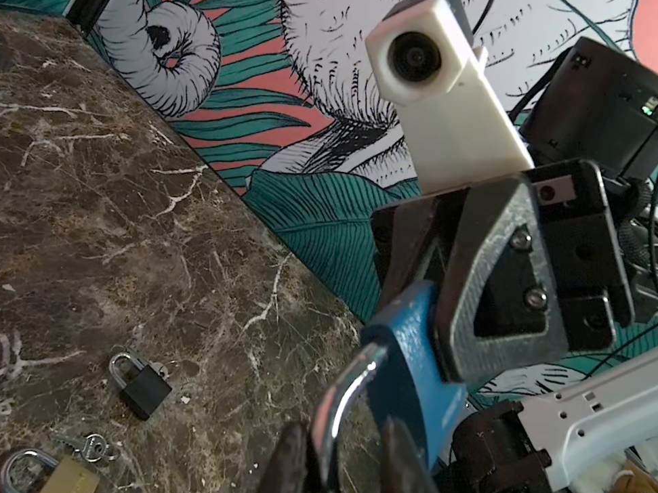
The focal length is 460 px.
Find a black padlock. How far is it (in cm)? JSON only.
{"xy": [142, 387], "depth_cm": 35.1}
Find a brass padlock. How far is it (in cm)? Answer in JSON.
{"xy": [59, 491], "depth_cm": 26.8}
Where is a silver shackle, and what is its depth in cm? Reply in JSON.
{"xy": [327, 426], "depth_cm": 8.7}
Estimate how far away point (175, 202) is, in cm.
56.5
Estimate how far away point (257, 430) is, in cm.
41.3
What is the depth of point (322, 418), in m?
0.088
